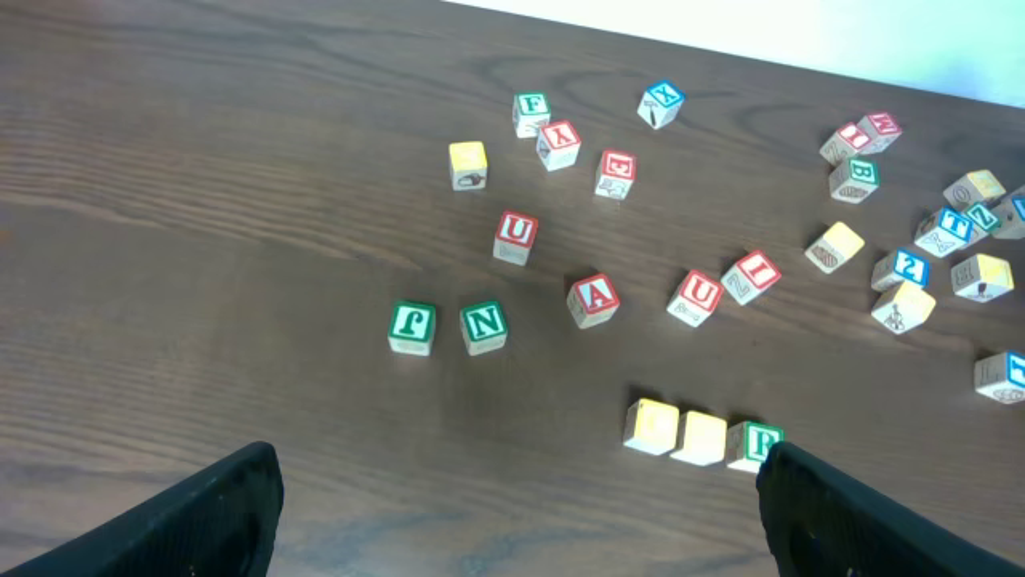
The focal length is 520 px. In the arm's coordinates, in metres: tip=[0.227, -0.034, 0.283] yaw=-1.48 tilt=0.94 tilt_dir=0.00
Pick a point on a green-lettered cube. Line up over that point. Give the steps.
Green-lettered cube: pixel (414, 314)
Going straight down, the gripper lands at: (459, 533)
Error right in the picture: about -0.043 m
Error up in the picture: about 0.146 m
Picture right, in the arm's axes = (cos(yaw), sin(yaw)) = (cos(-1.48), sin(-1.48)) = (0.091, -0.996)
Picture up, in the arm's axes = (-sin(yaw), cos(yaw)) = (0.996, 0.091)
Move = error right * picture right + error up * picture up = -0.043 * (0.091, -0.996) + 0.146 * (0.996, 0.091) = (0.142, 0.056) m
Goal = tip + move = (0.227, -0.034) + (0.142, 0.056) = (0.369, 0.022) m
Length of the move = sqrt(0.142^2 + 0.056^2) = 0.153 m
Lined up before the move (within 0.02 m)? 0.153 >= 0.02, so no
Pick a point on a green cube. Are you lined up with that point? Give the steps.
Green cube: pixel (753, 438)
Going straight down, the gripper lands at: (459, 533)
Error right in the picture: about 0.207 m
Error up in the picture: about 0.065 m
Picture right, in the arm's axes = (cos(yaw), sin(yaw)) = (cos(-1.48), sin(-1.48)) = (0.091, -0.996)
Picture up, in the arm's axes = (-sin(yaw), cos(yaw)) = (0.996, 0.091)
Move = error right * picture right + error up * picture up = 0.207 * (0.091, -0.996) + 0.065 * (0.996, 0.091) = (0.084, -0.200) m
Goal = tip + move = (0.227, -0.034) + (0.084, -0.200) = (0.311, -0.234) m
Length of the move = sqrt(0.084^2 + (-0.200)^2) = 0.217 m
Lined up (within 0.02 m)? 0.217 >= 0.02, so no
